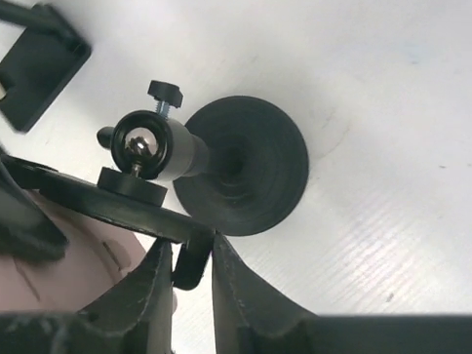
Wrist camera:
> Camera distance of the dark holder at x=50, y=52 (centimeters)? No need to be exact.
approx. 36 centimetres
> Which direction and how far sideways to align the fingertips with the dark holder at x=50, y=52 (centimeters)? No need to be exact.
14 centimetres left
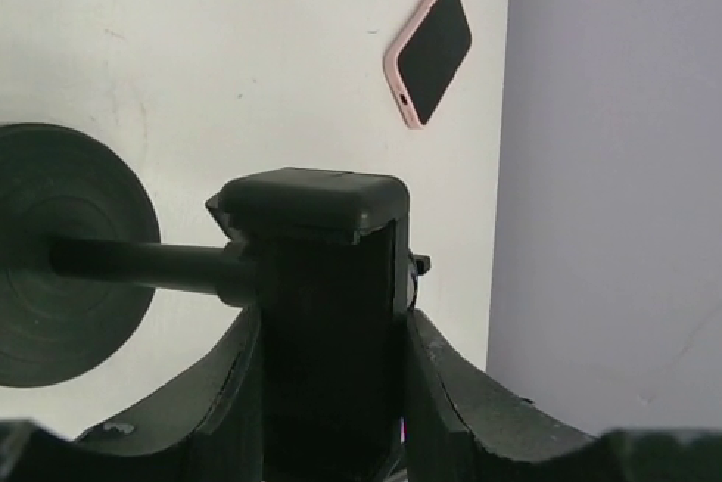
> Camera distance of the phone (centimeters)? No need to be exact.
approx. 51 centimetres
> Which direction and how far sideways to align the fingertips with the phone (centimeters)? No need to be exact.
7 centimetres right
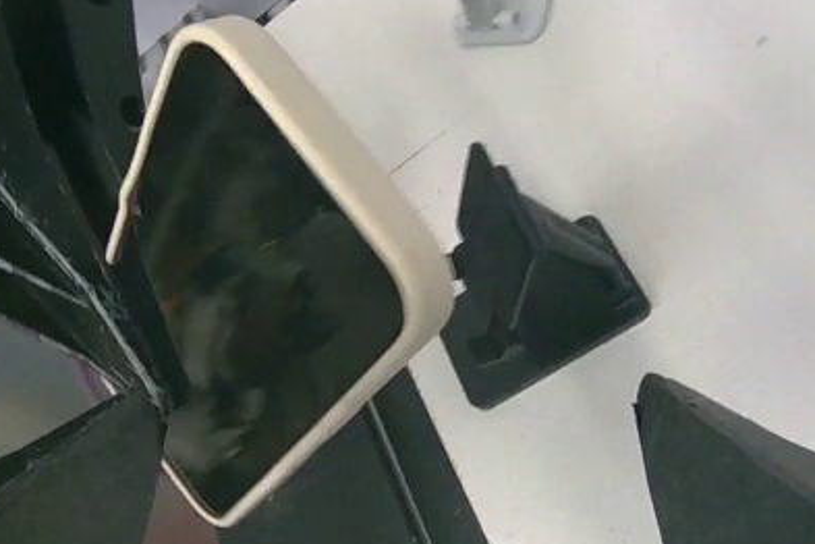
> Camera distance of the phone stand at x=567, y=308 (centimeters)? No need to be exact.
approx. 45 centimetres
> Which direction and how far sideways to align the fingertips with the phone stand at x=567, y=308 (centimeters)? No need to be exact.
9 centimetres right
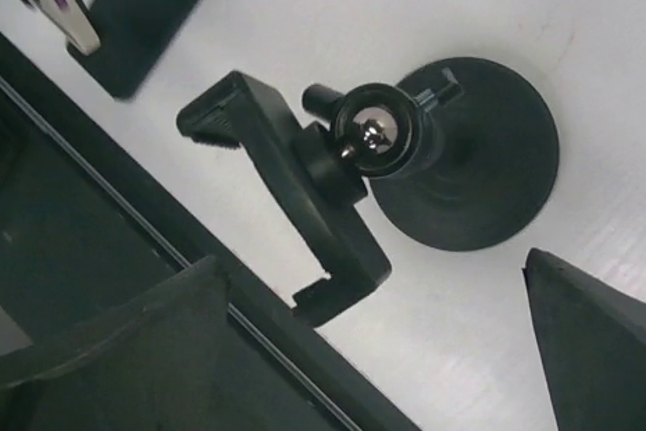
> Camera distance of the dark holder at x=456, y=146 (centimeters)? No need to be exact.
approx. 31 centimetres
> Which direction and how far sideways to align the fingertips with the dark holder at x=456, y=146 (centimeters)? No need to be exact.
4 centimetres right
